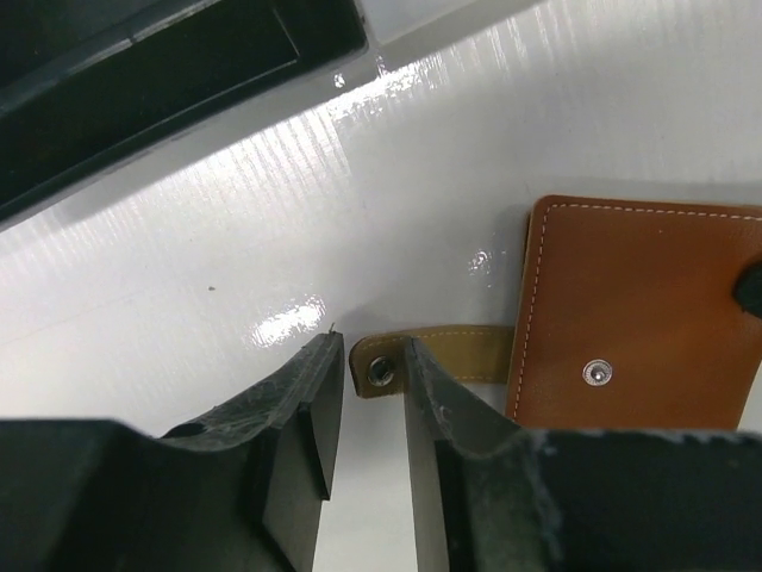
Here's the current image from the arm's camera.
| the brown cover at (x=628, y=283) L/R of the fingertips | right |
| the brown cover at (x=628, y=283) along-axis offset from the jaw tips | 0.7 cm |
